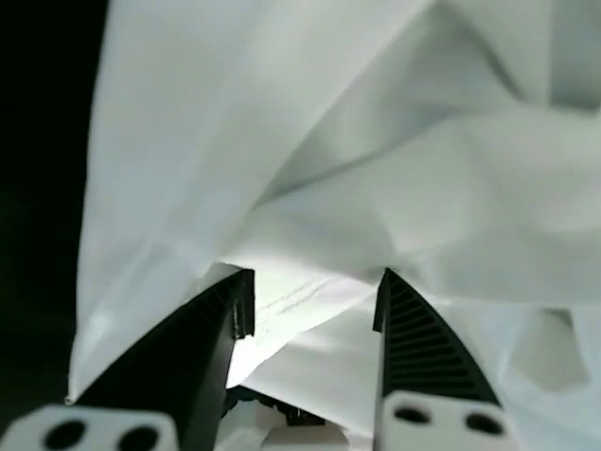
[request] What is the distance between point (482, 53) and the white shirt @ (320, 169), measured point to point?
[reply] 2.1 in
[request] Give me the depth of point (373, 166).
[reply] 5.3 in
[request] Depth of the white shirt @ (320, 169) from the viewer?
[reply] 5.4 in
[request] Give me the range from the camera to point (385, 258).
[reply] 5.8 in
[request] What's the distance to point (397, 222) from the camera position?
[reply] 5.6 in
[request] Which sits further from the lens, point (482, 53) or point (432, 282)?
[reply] Point (432, 282)
